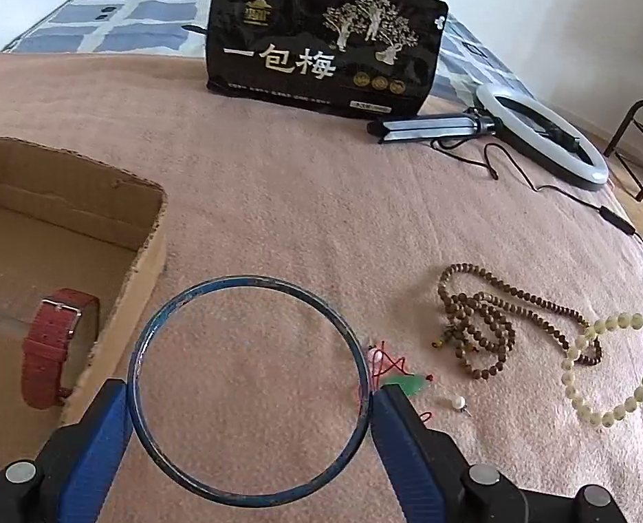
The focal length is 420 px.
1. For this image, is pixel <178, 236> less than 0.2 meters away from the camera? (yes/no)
No.
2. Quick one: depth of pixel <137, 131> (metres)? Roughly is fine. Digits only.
0.34
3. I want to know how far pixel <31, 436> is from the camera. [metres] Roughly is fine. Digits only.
0.16
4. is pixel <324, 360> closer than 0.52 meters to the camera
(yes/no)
Yes.
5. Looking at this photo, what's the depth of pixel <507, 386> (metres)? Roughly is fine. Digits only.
0.27
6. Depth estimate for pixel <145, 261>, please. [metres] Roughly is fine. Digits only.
0.19
